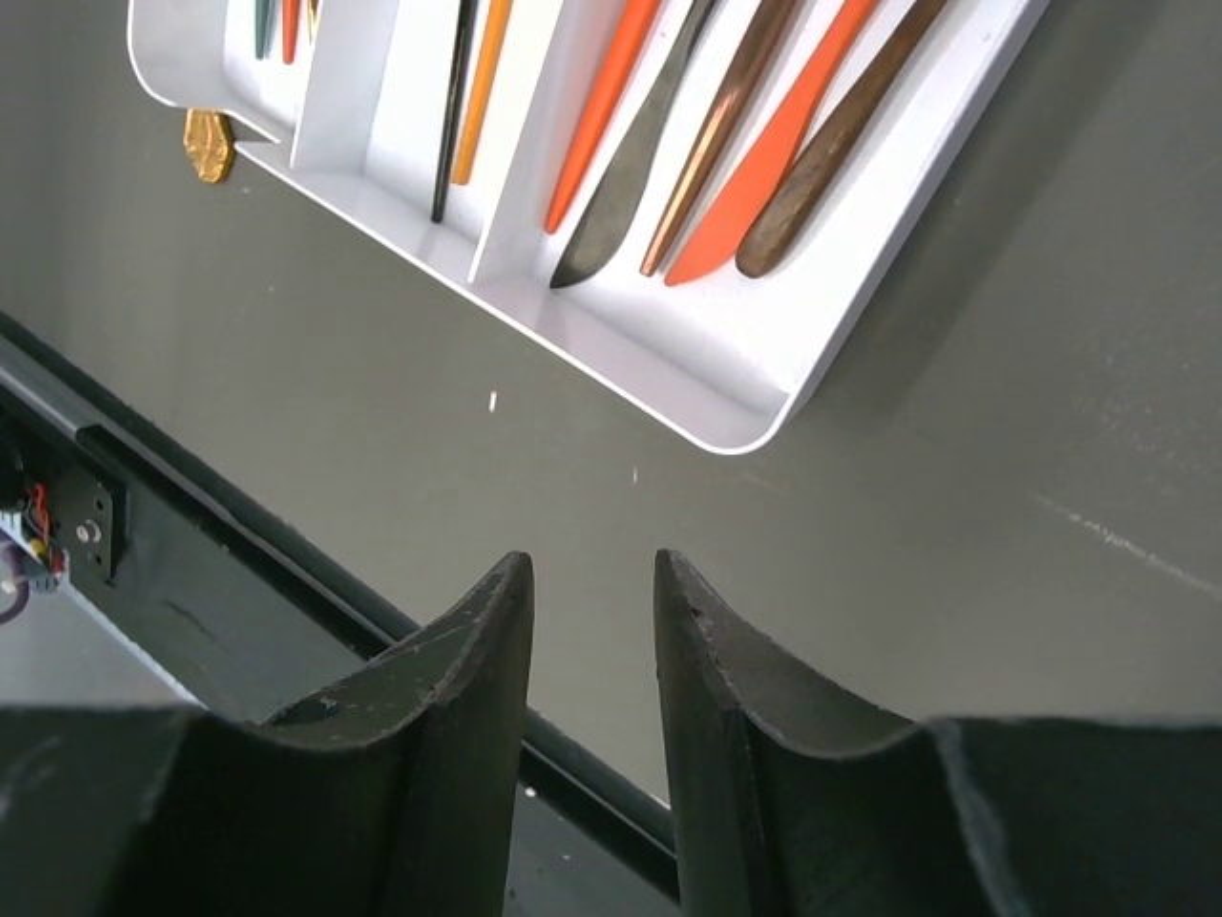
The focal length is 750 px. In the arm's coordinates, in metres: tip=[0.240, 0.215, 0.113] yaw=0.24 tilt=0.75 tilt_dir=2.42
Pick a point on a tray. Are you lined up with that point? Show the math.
Tray: pixel (718, 354)
Spot straight below the gripper: (747, 450)
Offset right in the image ≈ -0.010 m
Offset up in the image ≈ 0.029 m
Image right, in the arm's axes = (cos(yaw), sin(yaw)) = (cos(0.24), sin(0.24)) = (0.971, 0.238)
Image up, in the arm's axes = (-sin(yaw), cos(yaw)) = (-0.238, 0.971)
Move = offset right × image right + offset up × image up = -0.010 × (0.971, 0.238) + 0.029 × (-0.238, 0.971) = (-0.017, 0.026) m
New position = tip + move = (0.240, 0.215) + (-0.017, 0.026) = (0.223, 0.241) m
Length of the move = √((-0.017)² + 0.026²) = 0.031 m
Lined up (within 0.02 m)? 0.031 ≥ 0.02, so no
